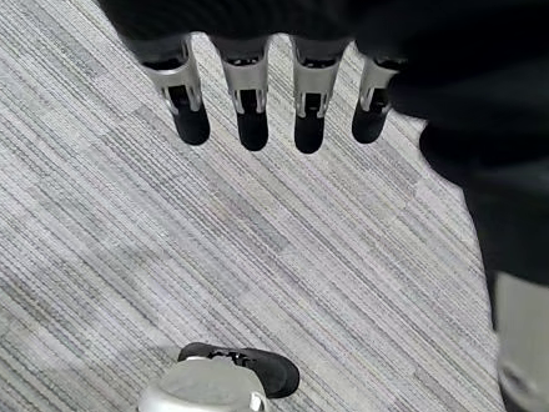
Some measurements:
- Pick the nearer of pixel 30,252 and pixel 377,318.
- pixel 30,252
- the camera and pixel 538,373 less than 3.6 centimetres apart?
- no
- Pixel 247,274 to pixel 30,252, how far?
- 31 centimetres
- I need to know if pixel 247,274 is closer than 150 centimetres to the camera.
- yes
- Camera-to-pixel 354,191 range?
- 74 centimetres
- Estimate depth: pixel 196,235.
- 64 centimetres
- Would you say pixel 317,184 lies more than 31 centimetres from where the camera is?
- yes
